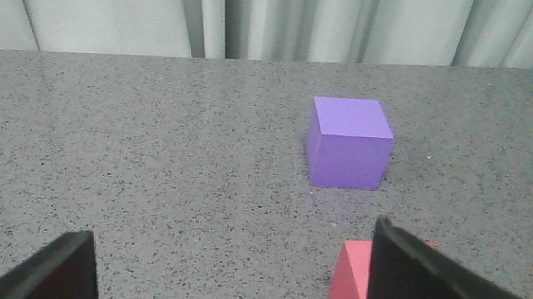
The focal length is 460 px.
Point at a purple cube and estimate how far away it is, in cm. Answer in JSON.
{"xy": [350, 138], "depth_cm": 39.0}
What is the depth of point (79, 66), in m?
0.57
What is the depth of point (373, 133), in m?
0.39
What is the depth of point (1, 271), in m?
0.34
